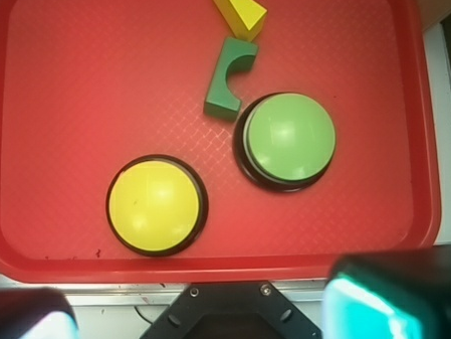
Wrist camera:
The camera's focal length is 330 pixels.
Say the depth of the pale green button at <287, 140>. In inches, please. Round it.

11 in

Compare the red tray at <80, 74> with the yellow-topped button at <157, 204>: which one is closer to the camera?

The yellow-topped button

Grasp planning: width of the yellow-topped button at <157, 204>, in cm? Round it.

8 cm

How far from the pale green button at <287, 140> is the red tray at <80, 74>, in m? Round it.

0.20 m

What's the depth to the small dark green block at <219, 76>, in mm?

272 mm

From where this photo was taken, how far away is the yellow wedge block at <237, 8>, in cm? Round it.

27 cm

